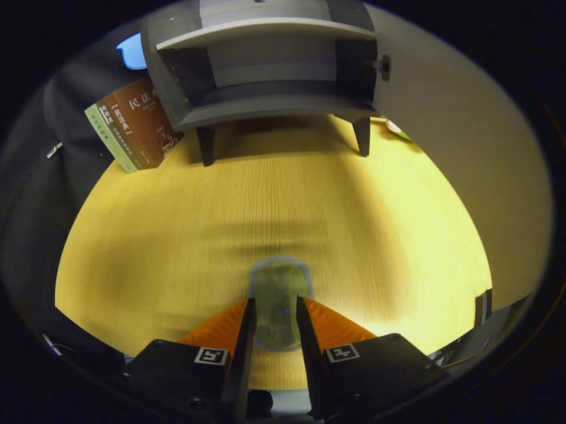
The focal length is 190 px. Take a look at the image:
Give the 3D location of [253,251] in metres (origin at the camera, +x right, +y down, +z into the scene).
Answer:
(-0.038, 0.059, 0.249)

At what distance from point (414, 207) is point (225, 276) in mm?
327

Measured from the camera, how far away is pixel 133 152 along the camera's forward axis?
335 mm

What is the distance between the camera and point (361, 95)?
302 millimetres

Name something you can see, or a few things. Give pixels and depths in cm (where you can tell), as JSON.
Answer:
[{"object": "book", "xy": [134, 126], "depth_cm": 28.1}, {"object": "grey cabinet", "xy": [269, 65]}, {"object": "wooden table", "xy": [157, 235], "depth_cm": 27.0}]

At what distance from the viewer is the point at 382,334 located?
0.551ft

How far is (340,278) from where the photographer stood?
22.0 cm

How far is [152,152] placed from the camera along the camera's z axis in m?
0.361

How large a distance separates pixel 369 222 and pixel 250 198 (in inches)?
7.45

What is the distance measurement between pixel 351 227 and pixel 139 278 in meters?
0.337

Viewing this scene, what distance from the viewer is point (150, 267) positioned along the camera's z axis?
0.234 metres

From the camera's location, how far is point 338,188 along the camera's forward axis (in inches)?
12.29

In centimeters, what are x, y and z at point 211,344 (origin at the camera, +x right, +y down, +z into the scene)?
(-3.6, 7.9, 7.3)

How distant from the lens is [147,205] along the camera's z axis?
312 millimetres

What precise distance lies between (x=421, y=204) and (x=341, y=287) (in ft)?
0.758

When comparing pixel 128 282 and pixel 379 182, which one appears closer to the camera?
pixel 128 282
